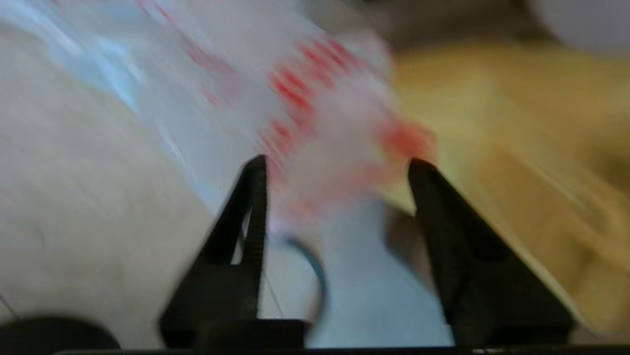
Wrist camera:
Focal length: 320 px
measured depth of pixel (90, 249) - 40 cm
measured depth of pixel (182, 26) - 38 cm
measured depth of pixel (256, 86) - 43 cm
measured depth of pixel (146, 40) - 37 cm
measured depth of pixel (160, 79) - 38 cm
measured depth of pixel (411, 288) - 62 cm
